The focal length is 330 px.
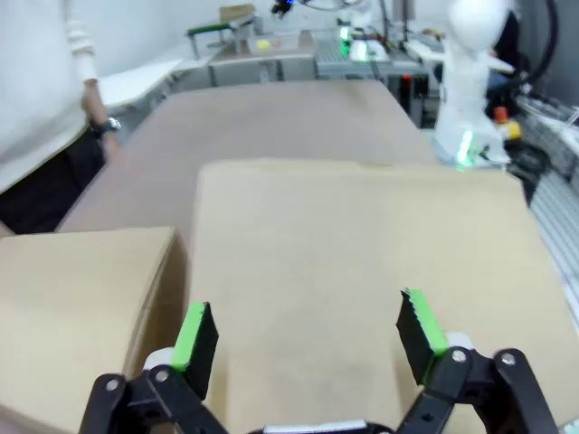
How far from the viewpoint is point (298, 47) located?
1641mm

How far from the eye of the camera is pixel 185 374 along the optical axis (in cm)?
9.0

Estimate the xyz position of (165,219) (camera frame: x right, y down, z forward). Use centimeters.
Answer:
(-16.4, -0.3, 41.3)

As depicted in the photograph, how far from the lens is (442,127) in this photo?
71.4 centimetres

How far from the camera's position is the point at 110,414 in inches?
2.62

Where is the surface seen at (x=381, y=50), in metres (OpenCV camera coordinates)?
(0.486, -0.909, 1.530)

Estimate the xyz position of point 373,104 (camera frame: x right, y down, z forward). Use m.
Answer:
(0.184, -0.258, 0.676)

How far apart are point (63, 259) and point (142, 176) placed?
0.982 feet

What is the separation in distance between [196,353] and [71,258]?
0.20 m

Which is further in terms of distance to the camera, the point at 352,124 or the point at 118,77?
the point at 118,77

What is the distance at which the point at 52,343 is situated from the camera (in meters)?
0.17

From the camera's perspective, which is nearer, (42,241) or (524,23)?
(42,241)

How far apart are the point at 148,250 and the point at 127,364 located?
95 millimetres

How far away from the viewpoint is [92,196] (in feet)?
1.56

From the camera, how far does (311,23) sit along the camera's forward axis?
255.0 cm

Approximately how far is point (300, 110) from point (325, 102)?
71mm

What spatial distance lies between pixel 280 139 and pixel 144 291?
0.42 meters

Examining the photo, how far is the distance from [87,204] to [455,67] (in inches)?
30.36

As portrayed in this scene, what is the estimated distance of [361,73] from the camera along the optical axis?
4.928 ft

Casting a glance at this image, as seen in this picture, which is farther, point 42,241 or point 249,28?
point 249,28

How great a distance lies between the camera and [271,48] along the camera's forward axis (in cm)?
166.5

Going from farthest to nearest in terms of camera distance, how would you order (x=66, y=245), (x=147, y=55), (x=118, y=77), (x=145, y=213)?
(x=147, y=55) > (x=118, y=77) > (x=145, y=213) > (x=66, y=245)

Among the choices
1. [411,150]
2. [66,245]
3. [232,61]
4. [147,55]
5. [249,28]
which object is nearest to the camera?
[66,245]
